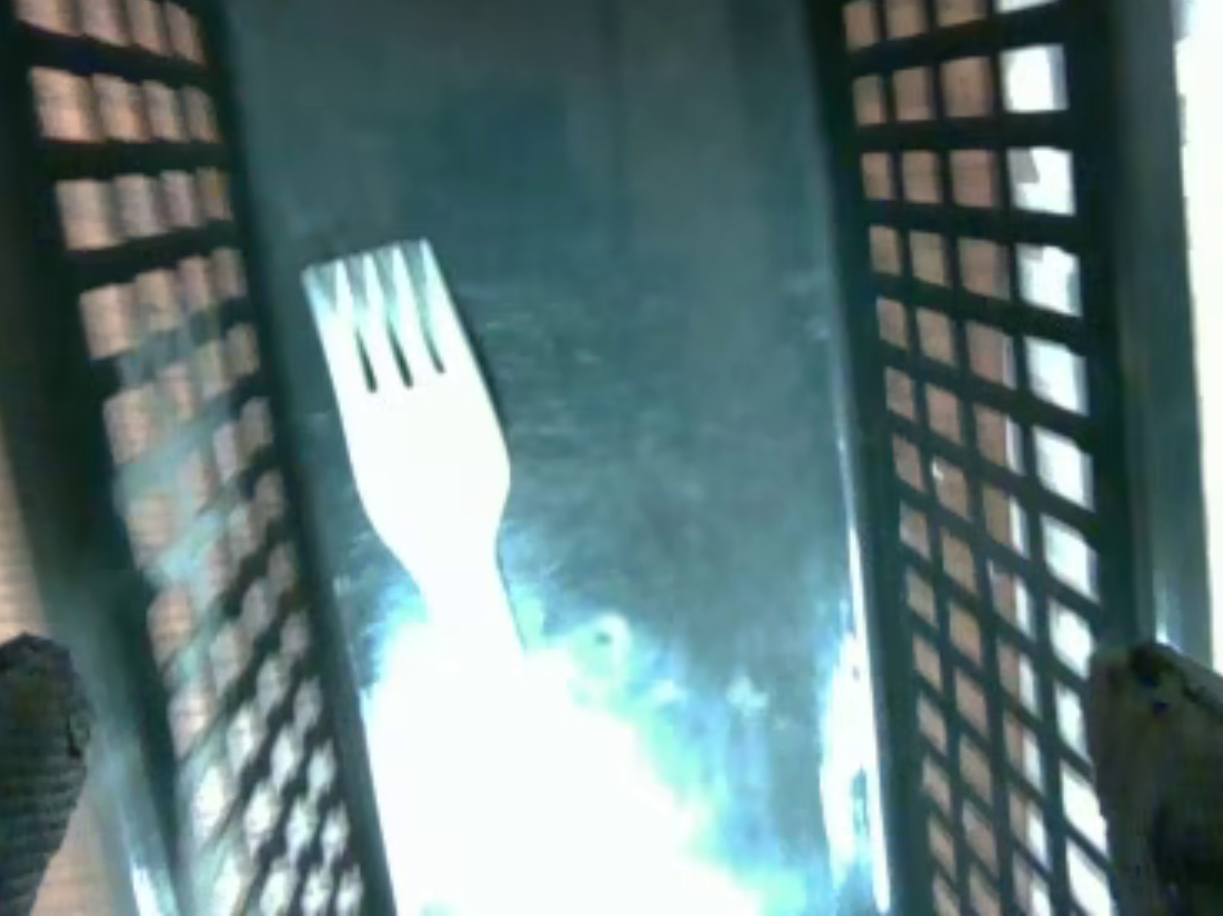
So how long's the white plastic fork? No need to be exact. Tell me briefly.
Estimated 8 cm.
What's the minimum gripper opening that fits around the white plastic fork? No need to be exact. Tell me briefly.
That'd be about 3 cm.
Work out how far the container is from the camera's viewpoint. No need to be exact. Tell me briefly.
Somewhere near 19 cm.
